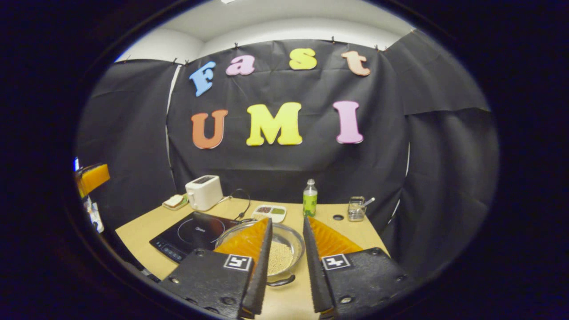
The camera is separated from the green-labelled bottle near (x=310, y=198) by 23 inches.
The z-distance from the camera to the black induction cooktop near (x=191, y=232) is 15 inches.
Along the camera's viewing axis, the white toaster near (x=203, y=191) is 24 inches out.
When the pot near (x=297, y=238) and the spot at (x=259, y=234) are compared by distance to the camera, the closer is the spot at (x=259, y=234).
